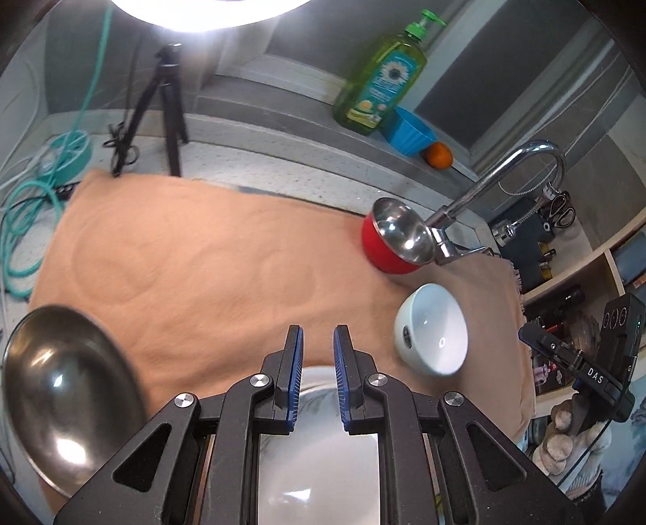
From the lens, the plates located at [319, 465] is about 18.0 centimeters away.
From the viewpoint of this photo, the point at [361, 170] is 45.5 centimeters away.
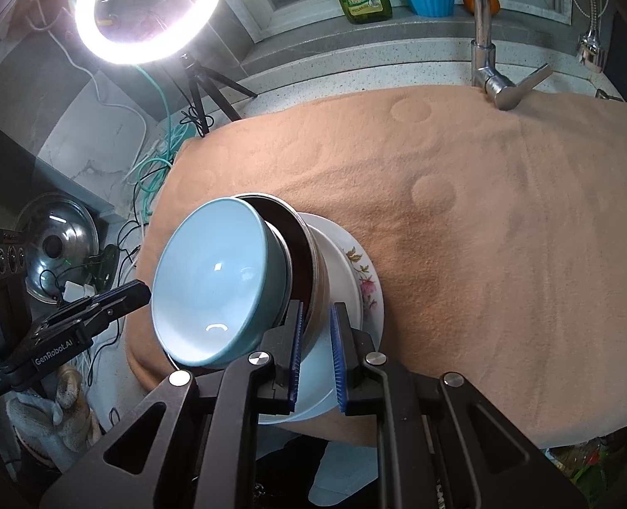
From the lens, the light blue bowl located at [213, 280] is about 16.1 centimeters away.
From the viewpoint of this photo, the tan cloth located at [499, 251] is 19.2 centimeters away.
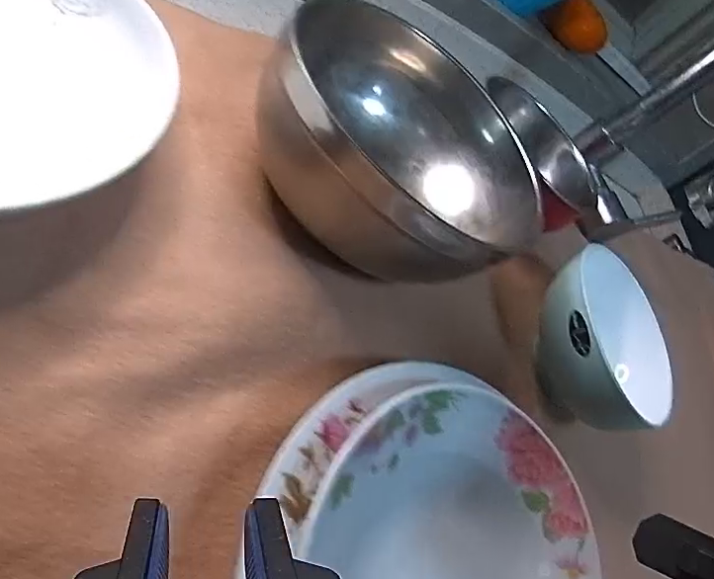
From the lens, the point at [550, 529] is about 26.0 centimeters away.
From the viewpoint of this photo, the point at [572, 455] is 34.3 centimeters away.
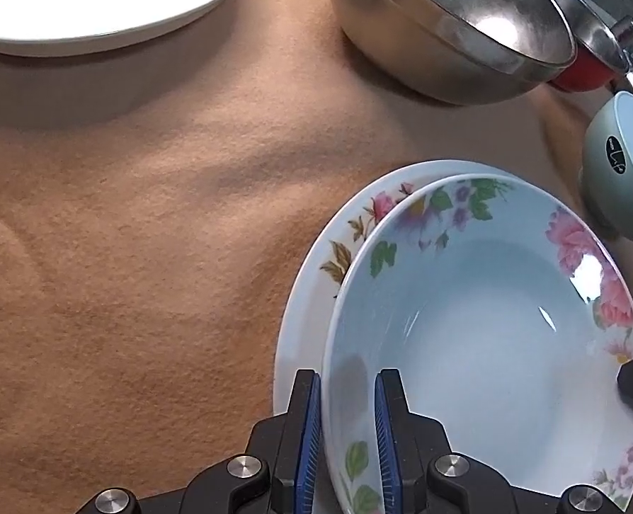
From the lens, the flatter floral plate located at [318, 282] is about 14.0 centimeters away.
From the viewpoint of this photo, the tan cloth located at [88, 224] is 14.5 centimeters away.
